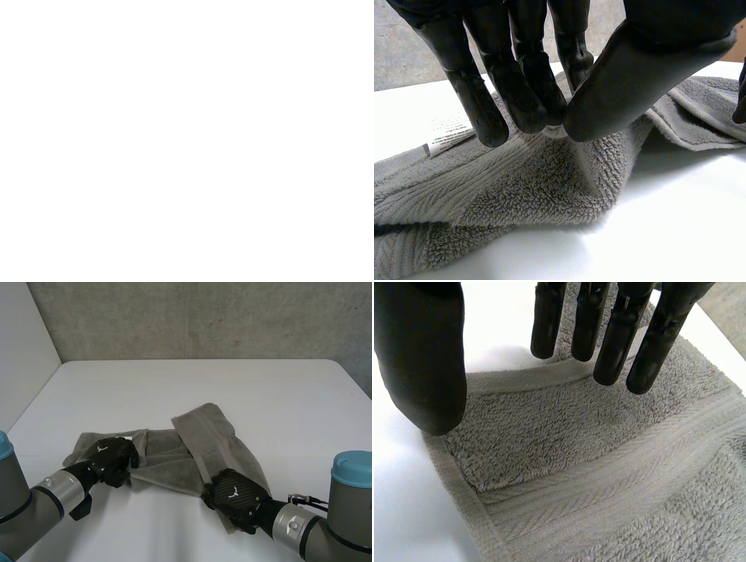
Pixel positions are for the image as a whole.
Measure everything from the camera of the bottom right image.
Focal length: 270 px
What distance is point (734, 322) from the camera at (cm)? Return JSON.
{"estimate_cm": 74.9}
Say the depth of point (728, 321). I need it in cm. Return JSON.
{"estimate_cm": 76.5}
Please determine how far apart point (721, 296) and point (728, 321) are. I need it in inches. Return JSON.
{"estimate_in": 3.6}
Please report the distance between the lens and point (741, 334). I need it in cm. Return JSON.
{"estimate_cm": 72.8}
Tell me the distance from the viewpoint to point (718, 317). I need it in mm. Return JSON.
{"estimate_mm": 790}
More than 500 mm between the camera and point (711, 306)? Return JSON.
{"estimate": true}
